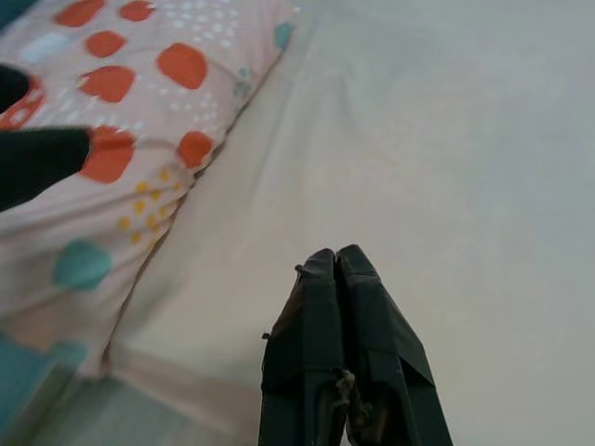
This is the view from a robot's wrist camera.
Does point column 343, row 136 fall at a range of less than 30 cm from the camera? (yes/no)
No
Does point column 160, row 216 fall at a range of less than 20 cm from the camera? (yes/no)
No
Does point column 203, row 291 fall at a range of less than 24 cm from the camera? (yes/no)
No
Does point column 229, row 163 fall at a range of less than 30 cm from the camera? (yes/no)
No
